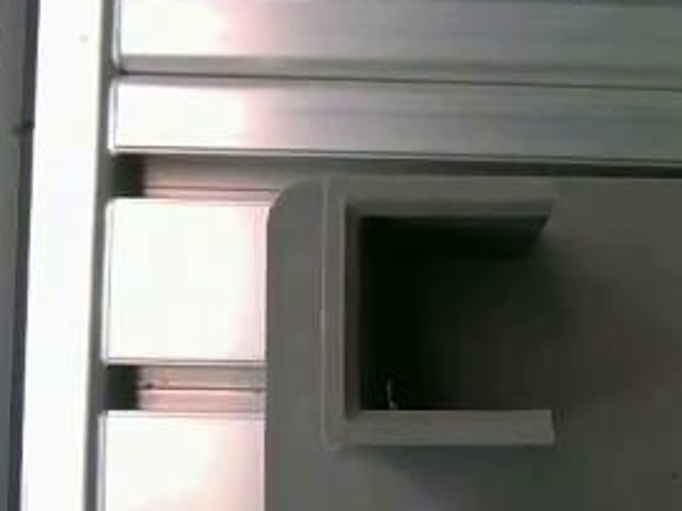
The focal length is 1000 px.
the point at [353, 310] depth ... 14.7 centimeters
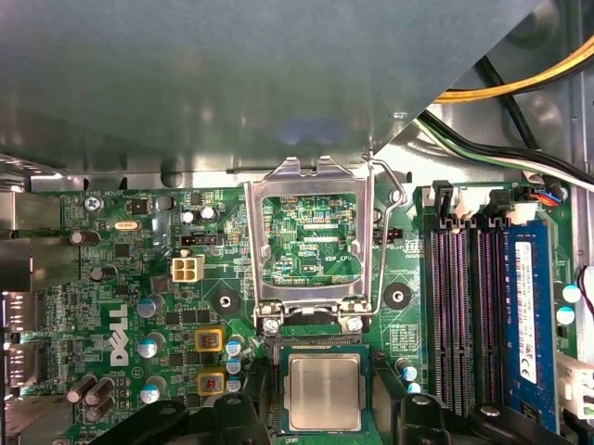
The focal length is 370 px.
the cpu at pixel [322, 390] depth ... 15.2 centimeters
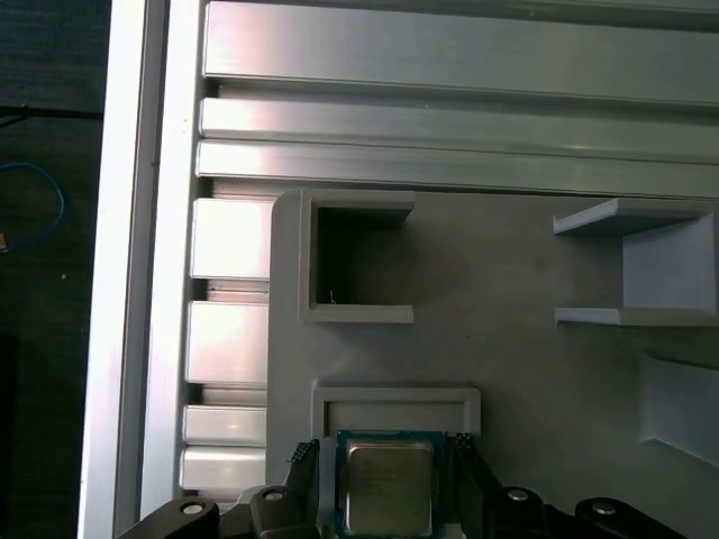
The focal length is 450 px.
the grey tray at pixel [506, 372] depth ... 16.6 centimeters
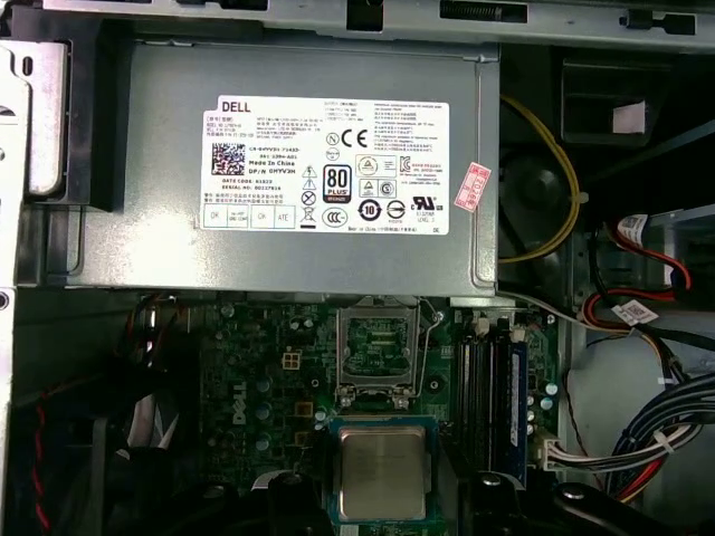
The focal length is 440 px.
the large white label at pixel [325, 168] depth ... 13.9 centimeters
